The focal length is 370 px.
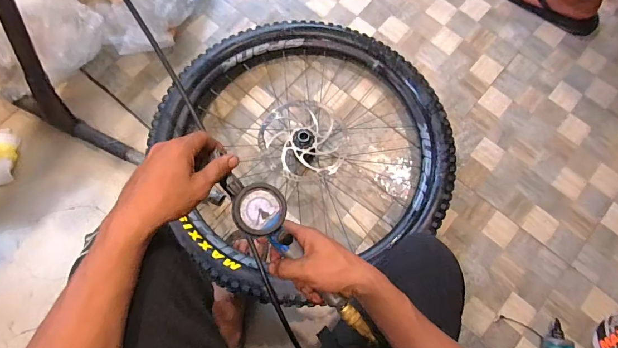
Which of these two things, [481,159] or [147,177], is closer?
[147,177]

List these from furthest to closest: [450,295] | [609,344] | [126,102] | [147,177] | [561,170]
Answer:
[126,102] → [561,170] → [609,344] → [450,295] → [147,177]

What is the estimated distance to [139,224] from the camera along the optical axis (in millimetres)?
370

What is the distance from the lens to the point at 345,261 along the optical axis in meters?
0.455

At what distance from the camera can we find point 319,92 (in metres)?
0.957

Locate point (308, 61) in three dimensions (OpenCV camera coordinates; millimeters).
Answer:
(1, -297, 997)

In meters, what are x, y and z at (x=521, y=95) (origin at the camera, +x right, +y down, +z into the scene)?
(0.554, -0.204, 0.951)

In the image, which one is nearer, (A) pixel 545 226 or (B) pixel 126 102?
(A) pixel 545 226

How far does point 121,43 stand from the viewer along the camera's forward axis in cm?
95.6

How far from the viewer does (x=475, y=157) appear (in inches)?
35.76

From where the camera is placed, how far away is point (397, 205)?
0.884m

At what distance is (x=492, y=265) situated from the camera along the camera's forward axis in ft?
2.747

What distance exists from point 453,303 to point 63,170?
944 millimetres

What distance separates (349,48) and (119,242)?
0.760m

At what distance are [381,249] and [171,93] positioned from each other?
58.7 centimetres

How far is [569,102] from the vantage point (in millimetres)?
934

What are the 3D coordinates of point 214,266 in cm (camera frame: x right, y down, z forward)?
(-18.5, 18.3, 74.7)

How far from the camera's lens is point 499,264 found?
0.836 m

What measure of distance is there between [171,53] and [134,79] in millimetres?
118

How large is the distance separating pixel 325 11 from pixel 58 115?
71.6 cm

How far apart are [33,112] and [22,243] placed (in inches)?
12.80

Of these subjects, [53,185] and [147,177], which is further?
[53,185]

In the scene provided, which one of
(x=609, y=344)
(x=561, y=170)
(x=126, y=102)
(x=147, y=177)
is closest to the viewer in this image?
(x=147, y=177)
